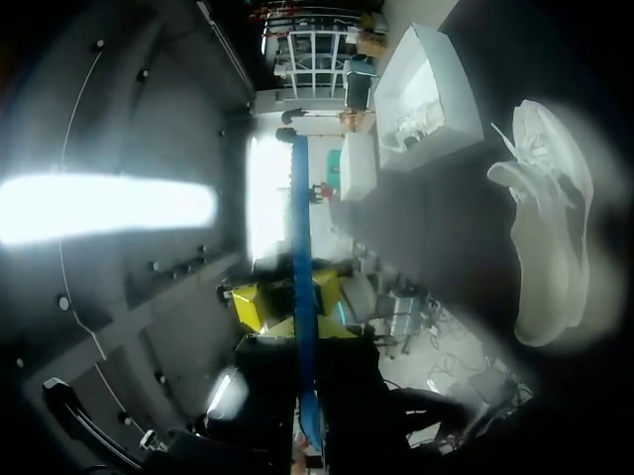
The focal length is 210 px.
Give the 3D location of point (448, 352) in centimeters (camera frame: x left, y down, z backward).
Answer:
(-110.8, 91.9, -123.0)

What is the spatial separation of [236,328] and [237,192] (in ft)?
10.76

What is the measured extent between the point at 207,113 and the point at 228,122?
0.94 m

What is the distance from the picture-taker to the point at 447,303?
40.4 centimetres

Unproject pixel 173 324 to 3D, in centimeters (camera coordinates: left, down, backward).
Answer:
(209.9, 131.0, -251.7)

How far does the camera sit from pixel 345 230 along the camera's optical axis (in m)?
2.09

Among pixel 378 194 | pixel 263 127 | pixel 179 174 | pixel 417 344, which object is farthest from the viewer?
pixel 263 127

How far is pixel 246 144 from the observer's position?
14.217 ft

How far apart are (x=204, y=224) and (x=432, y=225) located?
3895 millimetres

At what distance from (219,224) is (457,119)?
4.49 m

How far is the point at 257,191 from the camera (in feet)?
14.47

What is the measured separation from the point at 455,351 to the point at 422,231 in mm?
1322

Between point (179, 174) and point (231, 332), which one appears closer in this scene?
point (179, 174)

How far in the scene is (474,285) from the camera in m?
0.31

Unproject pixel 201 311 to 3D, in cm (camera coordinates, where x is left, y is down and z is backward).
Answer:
(199.1, 132.3, -329.0)

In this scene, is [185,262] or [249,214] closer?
[185,262]

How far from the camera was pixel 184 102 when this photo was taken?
2.39 meters

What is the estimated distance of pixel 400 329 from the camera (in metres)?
1.79

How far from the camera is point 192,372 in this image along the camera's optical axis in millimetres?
2750

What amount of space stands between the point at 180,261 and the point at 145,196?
1267mm

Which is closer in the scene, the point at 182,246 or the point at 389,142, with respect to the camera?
the point at 389,142

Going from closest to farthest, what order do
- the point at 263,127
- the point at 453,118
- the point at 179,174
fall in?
1. the point at 453,118
2. the point at 179,174
3. the point at 263,127

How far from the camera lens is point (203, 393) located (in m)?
2.92
